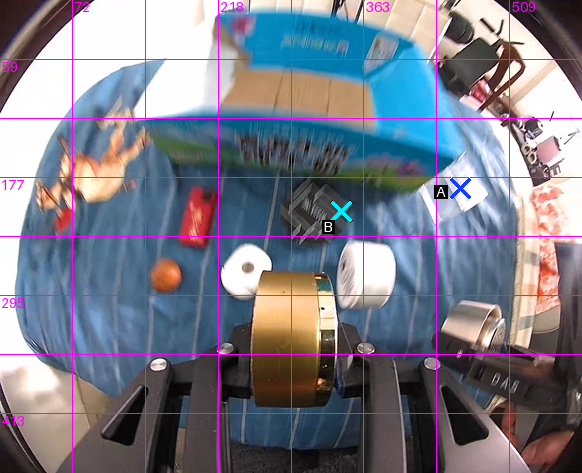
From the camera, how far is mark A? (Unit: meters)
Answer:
Close to 0.303 m.
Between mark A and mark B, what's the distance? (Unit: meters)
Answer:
Approximately 0.247 m.
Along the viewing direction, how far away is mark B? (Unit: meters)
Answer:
Close to 0.267 m.
